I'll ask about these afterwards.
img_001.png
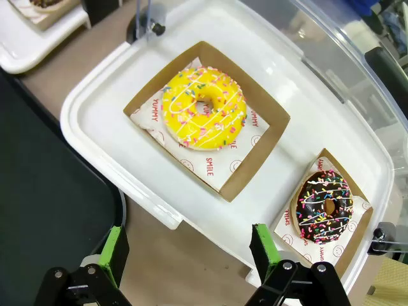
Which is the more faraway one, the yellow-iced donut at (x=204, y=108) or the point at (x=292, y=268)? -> yellow-iced donut at (x=204, y=108)
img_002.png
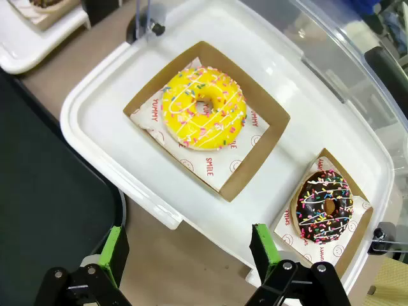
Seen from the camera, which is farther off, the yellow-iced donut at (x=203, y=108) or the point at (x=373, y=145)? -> point at (x=373, y=145)
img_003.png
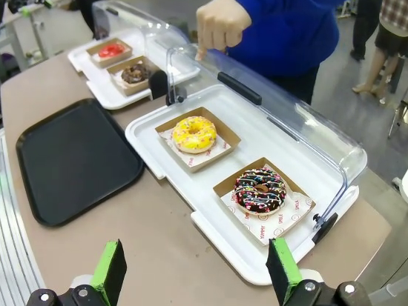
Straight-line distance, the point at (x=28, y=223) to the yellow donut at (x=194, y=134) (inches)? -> 16.0
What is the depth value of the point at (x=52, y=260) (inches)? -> 16.0
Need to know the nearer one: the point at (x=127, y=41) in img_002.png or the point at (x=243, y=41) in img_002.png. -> point at (x=127, y=41) in img_002.png
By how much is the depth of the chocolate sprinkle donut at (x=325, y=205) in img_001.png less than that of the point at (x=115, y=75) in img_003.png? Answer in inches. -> 21.0
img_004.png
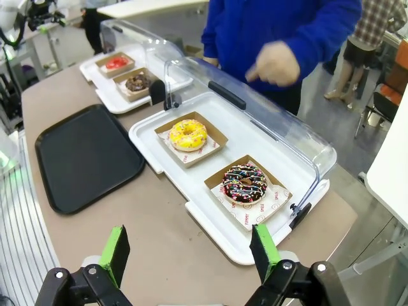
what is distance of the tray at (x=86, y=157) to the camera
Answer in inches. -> 21.9
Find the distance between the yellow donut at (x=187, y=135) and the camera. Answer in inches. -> 21.6
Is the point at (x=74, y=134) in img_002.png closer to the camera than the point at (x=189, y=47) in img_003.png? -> yes
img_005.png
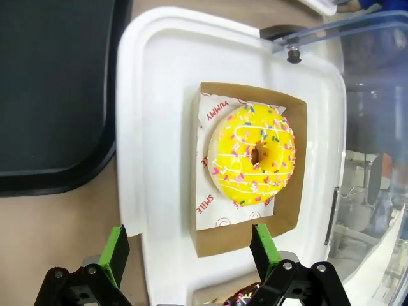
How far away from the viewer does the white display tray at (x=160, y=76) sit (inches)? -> 7.0
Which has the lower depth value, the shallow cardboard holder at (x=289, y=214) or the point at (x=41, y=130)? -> point at (x=41, y=130)
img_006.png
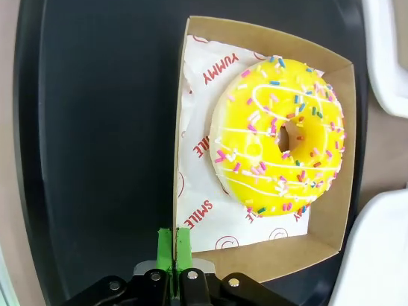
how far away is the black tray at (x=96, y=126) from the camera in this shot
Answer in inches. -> 6.5
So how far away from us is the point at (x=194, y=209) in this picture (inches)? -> 6.1
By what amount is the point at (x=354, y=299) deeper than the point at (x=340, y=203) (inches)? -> 3.5
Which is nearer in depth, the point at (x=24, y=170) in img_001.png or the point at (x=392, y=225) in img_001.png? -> point at (x=24, y=170) in img_001.png
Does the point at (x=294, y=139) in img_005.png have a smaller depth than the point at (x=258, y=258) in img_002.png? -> no
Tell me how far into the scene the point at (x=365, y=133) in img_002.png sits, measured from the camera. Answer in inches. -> 12.7
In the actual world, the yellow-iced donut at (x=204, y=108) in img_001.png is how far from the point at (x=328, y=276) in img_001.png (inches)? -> 7.9
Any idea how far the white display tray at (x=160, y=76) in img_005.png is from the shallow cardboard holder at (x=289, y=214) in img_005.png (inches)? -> 7.8
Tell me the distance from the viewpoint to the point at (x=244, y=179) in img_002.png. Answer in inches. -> 9.6
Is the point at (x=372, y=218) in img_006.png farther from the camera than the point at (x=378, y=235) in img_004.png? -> no
